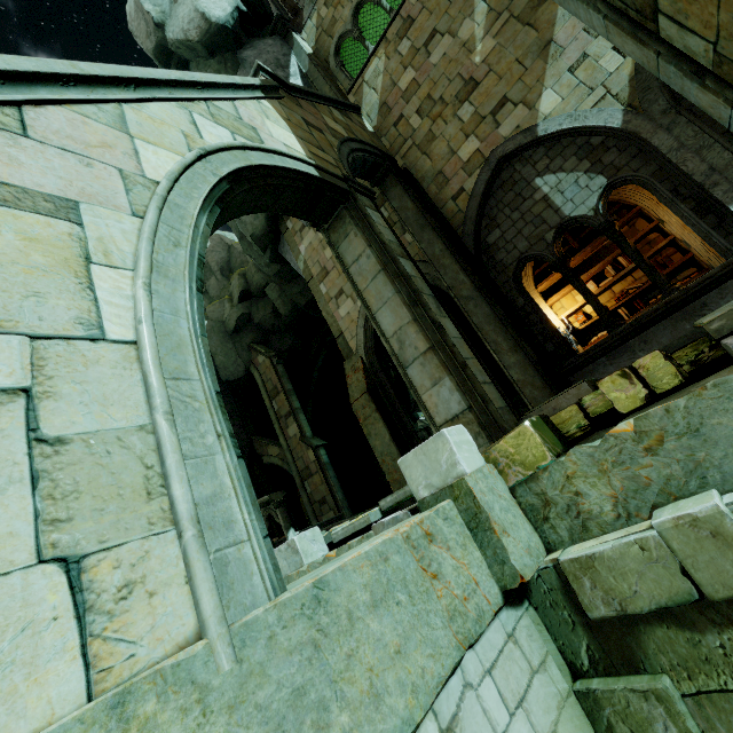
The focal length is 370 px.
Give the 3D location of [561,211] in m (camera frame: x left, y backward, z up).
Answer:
(-3.99, -7.48, 3.17)

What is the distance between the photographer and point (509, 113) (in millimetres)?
8117

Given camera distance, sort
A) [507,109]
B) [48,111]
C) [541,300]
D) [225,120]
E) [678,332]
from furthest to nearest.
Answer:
[541,300]
[507,109]
[678,332]
[225,120]
[48,111]

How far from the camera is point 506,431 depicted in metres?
4.27

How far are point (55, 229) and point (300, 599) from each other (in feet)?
7.77

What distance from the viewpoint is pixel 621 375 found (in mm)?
2867

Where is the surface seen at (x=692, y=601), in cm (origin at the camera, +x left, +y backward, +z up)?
(-191, -215, -138)

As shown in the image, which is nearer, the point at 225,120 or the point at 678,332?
the point at 225,120

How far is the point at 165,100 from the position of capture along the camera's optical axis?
3715 mm

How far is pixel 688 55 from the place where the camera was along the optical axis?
3.55 meters

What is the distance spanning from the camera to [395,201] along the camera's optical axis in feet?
29.3

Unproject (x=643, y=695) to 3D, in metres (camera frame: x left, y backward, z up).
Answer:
(-1.73, -2.29, -2.05)

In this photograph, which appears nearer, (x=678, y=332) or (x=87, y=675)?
(x=87, y=675)

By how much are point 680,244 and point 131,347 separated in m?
11.5

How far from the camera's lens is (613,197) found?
31.6 feet

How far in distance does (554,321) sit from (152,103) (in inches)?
404

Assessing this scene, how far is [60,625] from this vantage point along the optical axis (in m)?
1.21

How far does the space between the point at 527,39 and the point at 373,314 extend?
7.47 meters

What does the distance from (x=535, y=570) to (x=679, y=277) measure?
392 inches

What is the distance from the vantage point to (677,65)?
371 cm

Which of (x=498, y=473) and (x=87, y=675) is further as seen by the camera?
(x=498, y=473)

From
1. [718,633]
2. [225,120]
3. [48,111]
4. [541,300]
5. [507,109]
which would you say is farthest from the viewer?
[541,300]

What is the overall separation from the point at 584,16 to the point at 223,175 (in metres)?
4.77
